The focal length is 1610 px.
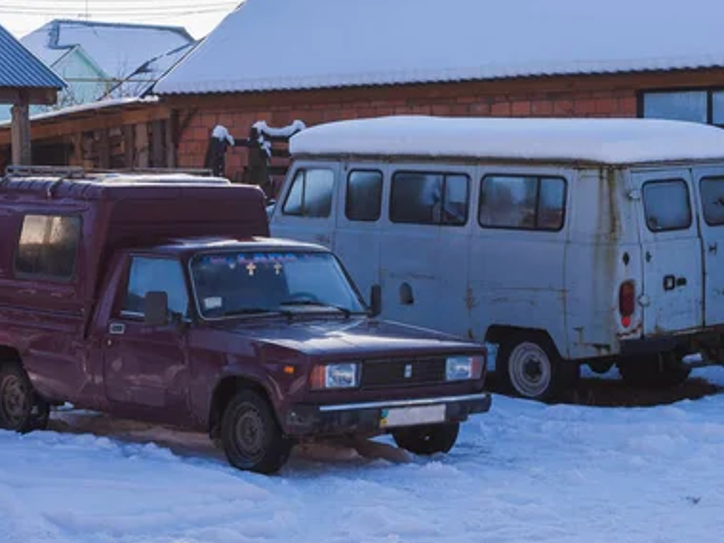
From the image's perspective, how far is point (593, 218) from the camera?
13.0 m

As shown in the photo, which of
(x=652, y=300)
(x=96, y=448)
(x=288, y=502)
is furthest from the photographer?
(x=652, y=300)

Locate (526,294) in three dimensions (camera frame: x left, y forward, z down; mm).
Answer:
(-1377, 13446, 191)

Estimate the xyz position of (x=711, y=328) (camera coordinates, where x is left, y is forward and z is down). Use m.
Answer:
(-2.99, 13.76, 0.49)

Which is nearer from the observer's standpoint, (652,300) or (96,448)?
(96,448)

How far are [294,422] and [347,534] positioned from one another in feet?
4.74

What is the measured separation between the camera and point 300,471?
33.8ft

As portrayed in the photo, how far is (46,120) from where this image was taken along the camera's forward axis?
2803 cm

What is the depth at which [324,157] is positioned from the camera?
1521cm

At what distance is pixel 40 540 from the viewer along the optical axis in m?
8.48

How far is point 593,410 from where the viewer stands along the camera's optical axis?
1281 centimetres

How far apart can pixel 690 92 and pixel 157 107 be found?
941cm

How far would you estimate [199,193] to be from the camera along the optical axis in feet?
39.8

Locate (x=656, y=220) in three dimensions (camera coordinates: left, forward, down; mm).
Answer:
(-2420, 13224, -423)

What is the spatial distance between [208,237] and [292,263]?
2.92 ft

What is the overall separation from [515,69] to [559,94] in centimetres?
61

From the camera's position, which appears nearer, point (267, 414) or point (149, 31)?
point (267, 414)

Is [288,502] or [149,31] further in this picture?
[149,31]

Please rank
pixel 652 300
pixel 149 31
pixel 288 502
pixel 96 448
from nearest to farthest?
pixel 288 502 → pixel 96 448 → pixel 652 300 → pixel 149 31

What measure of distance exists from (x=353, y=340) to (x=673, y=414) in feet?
10.7

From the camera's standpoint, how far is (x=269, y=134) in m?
22.7

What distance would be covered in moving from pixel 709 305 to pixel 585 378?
5.93 ft

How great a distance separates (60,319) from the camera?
1175 centimetres
